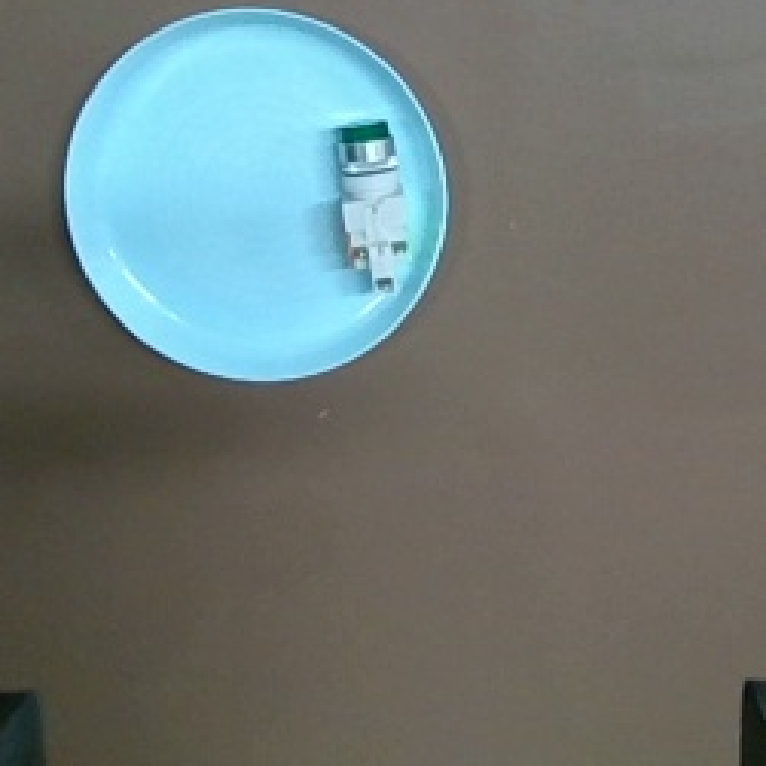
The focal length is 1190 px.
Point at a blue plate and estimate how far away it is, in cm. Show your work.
Pixel: (202, 193)
Edge pixels: (65, 195), (447, 195)
Size in pixels = 447 - 65 = 382 px
Physical size ≈ 18.6 cm
Distance from the camera = focal length · physical size / size in pixels = 1190 · 18.6 / 382 = 57.9 cm
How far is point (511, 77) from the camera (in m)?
0.580
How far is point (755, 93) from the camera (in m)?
0.587
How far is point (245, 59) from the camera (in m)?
0.570
